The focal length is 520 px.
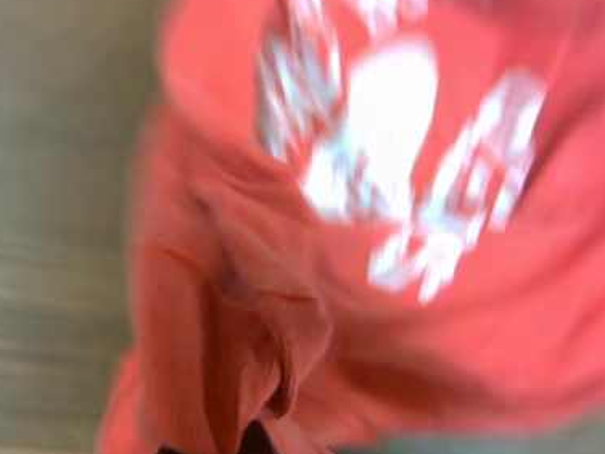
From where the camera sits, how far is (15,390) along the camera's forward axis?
0.661 feet

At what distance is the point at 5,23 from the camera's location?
0.19 metres

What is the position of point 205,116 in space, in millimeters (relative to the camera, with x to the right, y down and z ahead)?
(-43, -49, 228)

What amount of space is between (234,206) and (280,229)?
0.083ft

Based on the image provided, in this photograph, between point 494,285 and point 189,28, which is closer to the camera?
point 189,28

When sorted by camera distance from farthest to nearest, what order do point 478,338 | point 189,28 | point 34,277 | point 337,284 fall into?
point 478,338
point 337,284
point 189,28
point 34,277

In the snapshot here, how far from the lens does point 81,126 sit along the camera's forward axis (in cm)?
20.6

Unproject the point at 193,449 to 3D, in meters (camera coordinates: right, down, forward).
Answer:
(-0.015, 0.031, 0.071)

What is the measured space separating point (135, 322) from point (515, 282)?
0.20 meters

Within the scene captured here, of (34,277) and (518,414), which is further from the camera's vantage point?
(518,414)

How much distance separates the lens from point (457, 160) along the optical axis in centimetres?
28.4

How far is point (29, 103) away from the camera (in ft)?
0.65

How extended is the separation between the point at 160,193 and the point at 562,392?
0.26m

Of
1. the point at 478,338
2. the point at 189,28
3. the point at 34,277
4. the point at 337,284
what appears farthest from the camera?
the point at 478,338

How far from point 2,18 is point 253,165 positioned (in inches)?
4.70

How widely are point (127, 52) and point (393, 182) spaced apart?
140 mm

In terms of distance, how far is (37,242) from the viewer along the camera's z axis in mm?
202

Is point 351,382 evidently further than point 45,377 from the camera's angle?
Yes

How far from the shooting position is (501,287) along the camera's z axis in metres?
0.30

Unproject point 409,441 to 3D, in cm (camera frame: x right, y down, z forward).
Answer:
(5.6, 11.5, 28.7)

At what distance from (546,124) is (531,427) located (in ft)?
0.56

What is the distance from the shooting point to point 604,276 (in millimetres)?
327

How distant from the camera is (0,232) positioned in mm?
195
